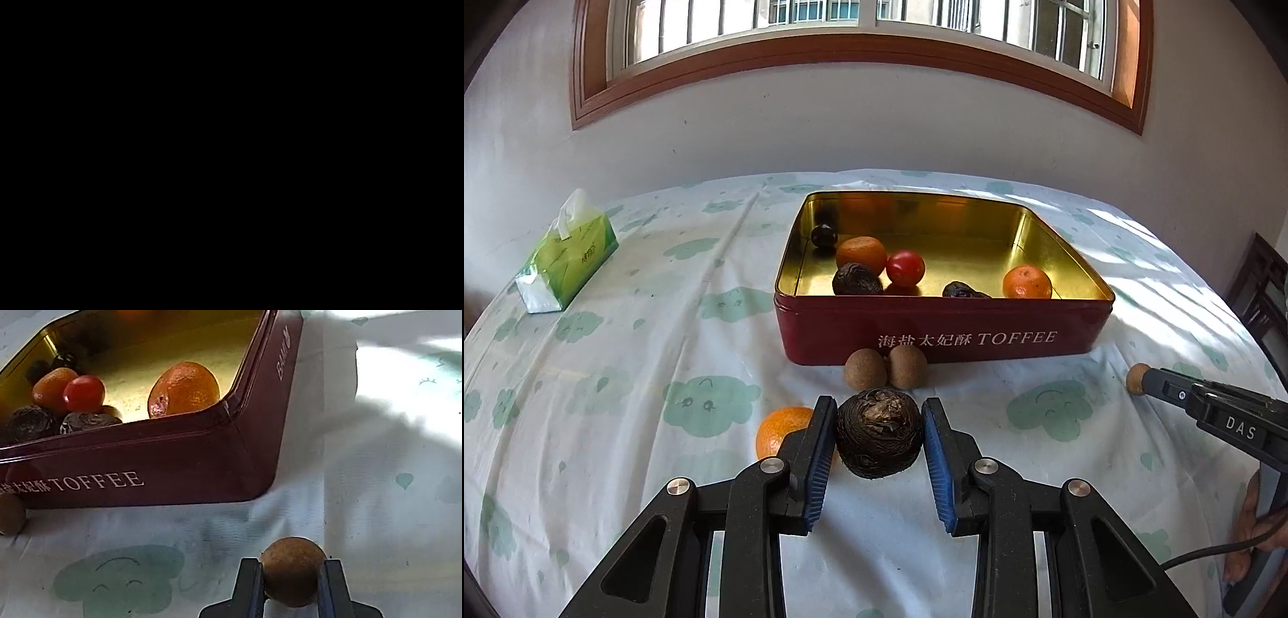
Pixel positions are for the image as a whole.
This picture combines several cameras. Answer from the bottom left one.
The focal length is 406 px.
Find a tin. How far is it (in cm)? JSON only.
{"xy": [135, 477], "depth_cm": 17.3}
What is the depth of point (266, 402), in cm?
18.1
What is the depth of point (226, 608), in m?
0.098
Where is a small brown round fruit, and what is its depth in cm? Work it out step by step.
Pixel: (290, 570)
Endpoints: (282, 603), (297, 536)
Apparent size = √((297 − 282)² + (603 − 536)²) = 69 px
True size ≈ 2.2 cm
Distance from the camera = focal length × true size / apparent size = 406 × 2.2 / 69 = 12.9 cm
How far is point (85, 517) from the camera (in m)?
0.196
